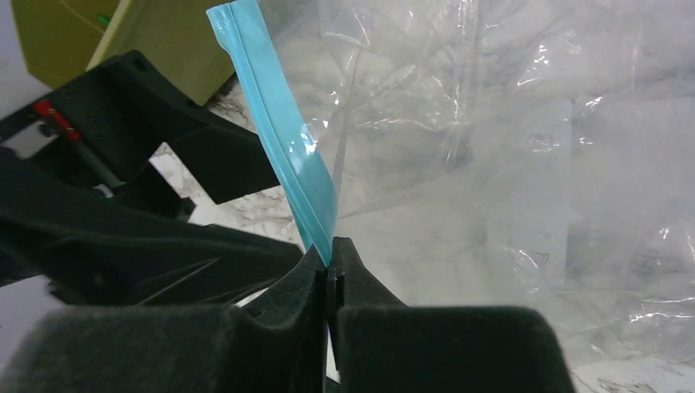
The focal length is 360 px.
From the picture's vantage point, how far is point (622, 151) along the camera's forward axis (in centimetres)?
23.2

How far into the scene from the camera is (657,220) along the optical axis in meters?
0.22

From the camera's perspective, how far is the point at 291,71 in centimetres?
40.0

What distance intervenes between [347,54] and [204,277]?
27.5cm

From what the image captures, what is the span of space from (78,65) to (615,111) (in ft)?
1.98

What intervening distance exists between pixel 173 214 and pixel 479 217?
22.6 centimetres

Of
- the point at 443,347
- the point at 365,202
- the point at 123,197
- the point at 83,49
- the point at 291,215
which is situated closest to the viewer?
the point at 443,347

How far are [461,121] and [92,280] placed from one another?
0.27 metres

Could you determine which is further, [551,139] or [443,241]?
[443,241]

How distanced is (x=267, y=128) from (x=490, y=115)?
0.711 feet

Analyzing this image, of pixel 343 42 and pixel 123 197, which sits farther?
pixel 343 42

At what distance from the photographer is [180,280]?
0.498ft

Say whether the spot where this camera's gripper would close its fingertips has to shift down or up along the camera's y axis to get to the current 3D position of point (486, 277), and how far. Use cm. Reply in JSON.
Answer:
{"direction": "down", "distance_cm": 4.6}

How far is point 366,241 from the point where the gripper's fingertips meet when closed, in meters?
0.21

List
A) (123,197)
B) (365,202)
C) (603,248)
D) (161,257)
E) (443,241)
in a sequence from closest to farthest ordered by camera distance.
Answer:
1. (161,257)
2. (123,197)
3. (603,248)
4. (443,241)
5. (365,202)

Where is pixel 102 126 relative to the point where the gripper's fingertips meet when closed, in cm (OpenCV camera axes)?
(-11.3, -5.3, 2.1)

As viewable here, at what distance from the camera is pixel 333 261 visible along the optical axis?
0.366ft

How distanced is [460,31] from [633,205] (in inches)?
7.08

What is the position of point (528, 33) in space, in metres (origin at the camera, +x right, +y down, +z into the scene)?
(0.131, -0.121, 0.258)

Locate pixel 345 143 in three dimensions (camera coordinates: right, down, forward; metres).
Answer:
(-0.005, -0.056, 0.363)

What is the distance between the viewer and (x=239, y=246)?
0.14 m

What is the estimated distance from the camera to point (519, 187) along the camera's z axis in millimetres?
270

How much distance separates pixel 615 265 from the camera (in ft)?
0.78

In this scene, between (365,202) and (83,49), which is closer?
(365,202)

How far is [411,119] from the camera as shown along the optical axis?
12.54 inches

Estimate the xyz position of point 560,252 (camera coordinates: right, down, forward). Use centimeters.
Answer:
(15.3, 3.9, 25.7)

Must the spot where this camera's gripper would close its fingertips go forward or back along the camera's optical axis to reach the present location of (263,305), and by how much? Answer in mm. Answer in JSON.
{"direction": "back", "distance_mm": 72}
